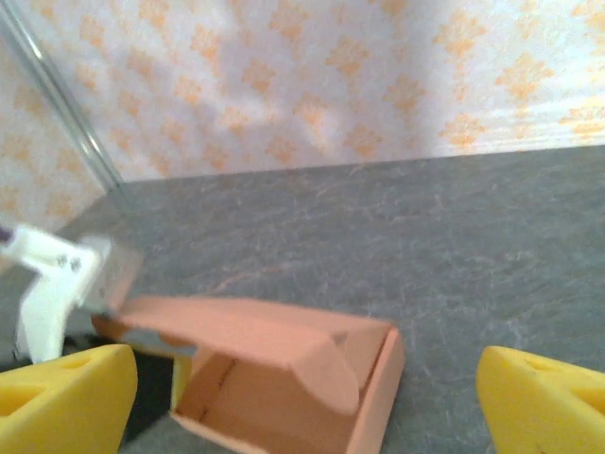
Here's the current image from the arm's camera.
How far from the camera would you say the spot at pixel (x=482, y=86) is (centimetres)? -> It's roughly 46.6cm from the lens.
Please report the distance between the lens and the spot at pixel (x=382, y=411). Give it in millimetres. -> Approximately 240mm.
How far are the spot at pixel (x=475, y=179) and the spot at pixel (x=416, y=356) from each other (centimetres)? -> approx 27.1cm
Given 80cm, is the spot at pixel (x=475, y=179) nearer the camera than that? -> Yes
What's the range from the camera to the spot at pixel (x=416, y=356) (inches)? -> I'd estimate 11.5in.
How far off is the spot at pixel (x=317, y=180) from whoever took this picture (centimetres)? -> Around 58.2cm.
